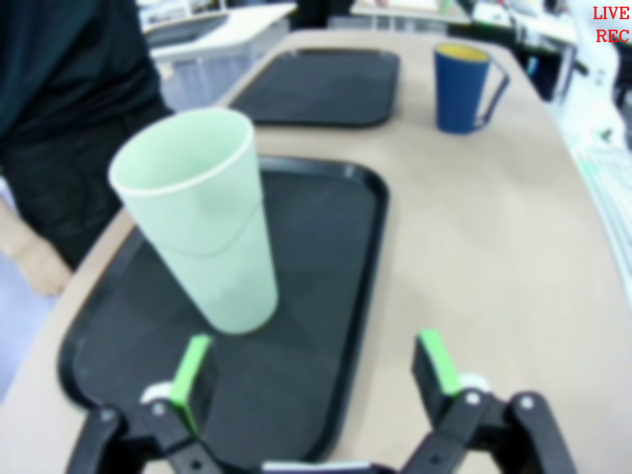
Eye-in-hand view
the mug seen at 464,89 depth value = 40.4 cm
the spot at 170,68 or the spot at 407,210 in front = the spot at 407,210
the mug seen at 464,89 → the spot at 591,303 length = 30.0 cm
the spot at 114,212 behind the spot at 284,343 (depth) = 21.9 cm
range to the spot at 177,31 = 107.2 cm
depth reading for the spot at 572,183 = 38.5 cm
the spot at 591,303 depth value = 26.9 cm
